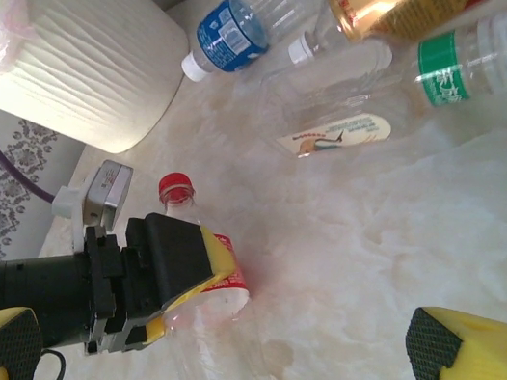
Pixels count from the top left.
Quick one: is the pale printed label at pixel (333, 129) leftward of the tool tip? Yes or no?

No

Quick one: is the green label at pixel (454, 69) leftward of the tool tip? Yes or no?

No

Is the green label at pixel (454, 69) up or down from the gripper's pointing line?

up

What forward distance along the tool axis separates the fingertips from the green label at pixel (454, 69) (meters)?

0.135

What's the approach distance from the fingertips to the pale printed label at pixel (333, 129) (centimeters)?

17.4

